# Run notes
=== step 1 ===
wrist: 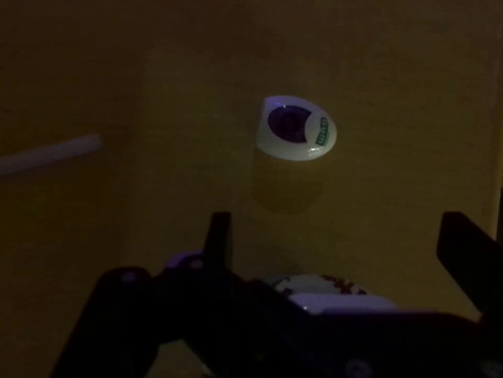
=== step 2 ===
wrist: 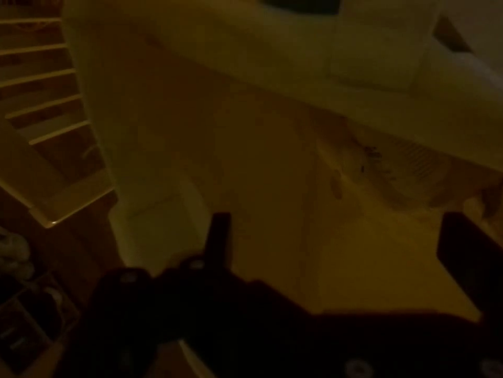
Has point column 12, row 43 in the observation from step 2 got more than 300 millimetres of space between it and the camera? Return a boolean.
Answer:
true
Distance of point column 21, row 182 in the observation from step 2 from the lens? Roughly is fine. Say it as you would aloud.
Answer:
four hundred forty-six millimetres
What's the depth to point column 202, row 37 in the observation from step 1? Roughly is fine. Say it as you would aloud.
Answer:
two hundred fifty-five millimetres
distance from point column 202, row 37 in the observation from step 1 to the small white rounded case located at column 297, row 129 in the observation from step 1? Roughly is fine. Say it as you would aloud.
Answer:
eighty-nine millimetres
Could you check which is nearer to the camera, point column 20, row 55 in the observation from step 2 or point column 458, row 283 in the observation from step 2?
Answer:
point column 458, row 283 in the observation from step 2
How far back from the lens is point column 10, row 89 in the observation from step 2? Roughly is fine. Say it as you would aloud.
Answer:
five hundred thirty-seven millimetres
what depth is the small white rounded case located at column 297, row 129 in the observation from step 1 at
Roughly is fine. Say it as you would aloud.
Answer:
two hundred thirty-seven millimetres
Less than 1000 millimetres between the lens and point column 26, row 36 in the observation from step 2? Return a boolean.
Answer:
true
